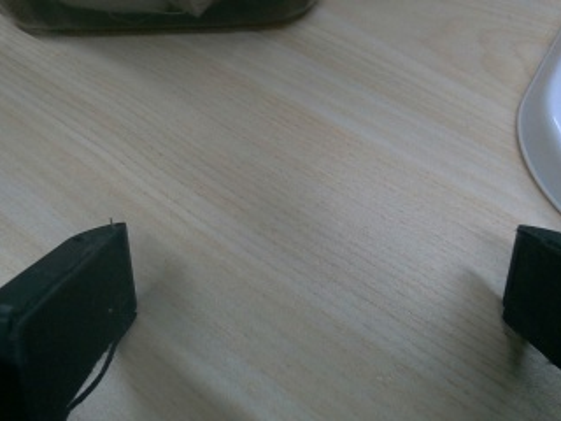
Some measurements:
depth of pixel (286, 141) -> About 12.0cm
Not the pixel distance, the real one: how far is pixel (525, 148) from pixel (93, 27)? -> About 15.4cm
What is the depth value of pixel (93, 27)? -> About 13.9cm
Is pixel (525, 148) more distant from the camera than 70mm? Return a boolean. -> True
